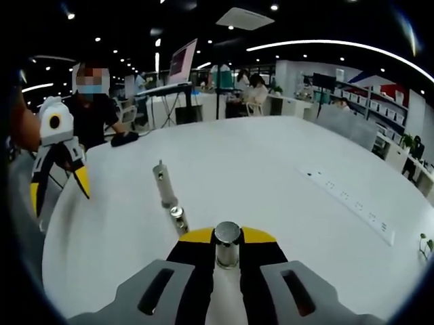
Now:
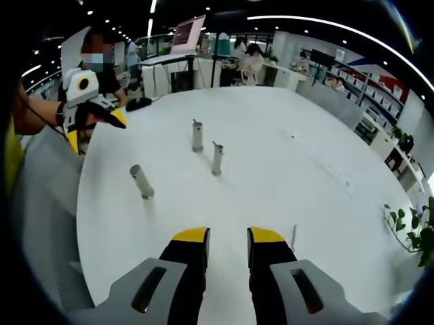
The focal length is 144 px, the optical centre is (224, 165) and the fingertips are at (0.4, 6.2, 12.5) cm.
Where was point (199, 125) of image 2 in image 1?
[162, 170]
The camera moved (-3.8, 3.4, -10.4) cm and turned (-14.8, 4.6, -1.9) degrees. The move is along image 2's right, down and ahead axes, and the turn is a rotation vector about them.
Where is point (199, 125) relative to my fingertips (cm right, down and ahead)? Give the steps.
Match in image 1: (162, 170)
Lens distortion: small
Corrected for the turn = (162, 170) rotated by (14.8, -4.6, 1.9) degrees = (146, 129)
Shift in x = 146 - 199 = -53 px
Pixels from centre = 146 - 224 = -78 px
Depth = (focal length * move right - pixels from centre * move ahead) / shift = (144 * (-3.8) - (-78) * (-10.4)) / (-53) = (-547.2 - 811.2) / (-53) = -1358.4 / (-53) = 25.6 cm
Right of the camera: about -4.5 cm
Down from the camera: about -7.4 cm
Offset = (right, down, depth) - fingertips = (-4.5, -7.4, 25.6) - (0.4, 6.2, 12.5) = (-4.9, -13.6, 13.1) cm
Between the fingers? no
